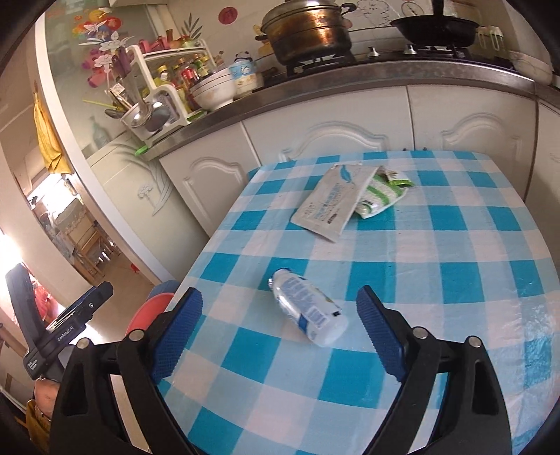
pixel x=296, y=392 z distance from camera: 164 mm
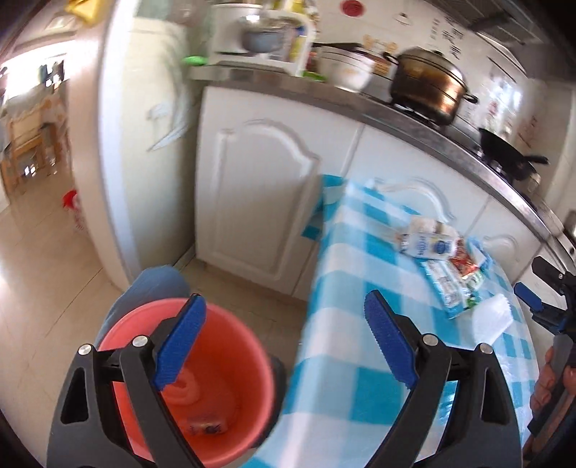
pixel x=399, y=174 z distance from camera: 464 mm
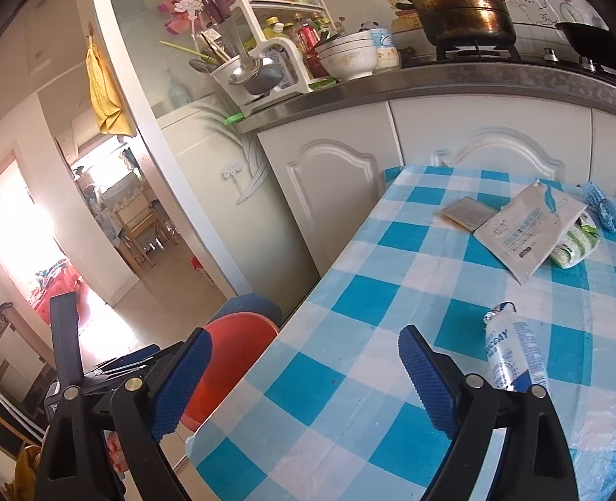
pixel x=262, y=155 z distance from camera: 804 mm
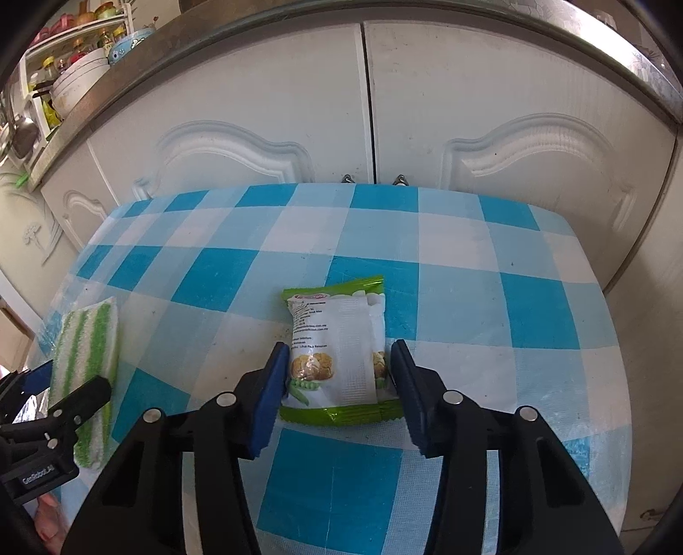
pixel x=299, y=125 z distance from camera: 211 mm
